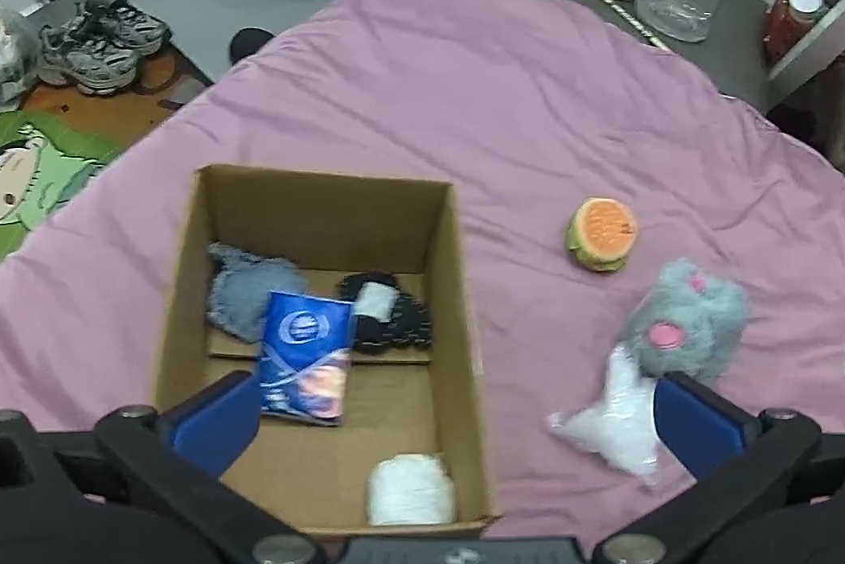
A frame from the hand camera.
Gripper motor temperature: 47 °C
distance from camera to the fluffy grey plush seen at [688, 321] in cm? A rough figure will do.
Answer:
35 centimeters
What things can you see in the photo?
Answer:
An open cardboard box holding a blue packet, a fluffy grey-blue item, a black bundle and a white item, with a round orange and green object, a fluffy grey item with pink spots and a clear plastic bundle beside it on a pink sheet, and sneakers in the background.
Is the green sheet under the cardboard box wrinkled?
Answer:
It's wrinkled, but the sheet is pink, not green.
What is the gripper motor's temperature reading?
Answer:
47 °C
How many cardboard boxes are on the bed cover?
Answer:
One
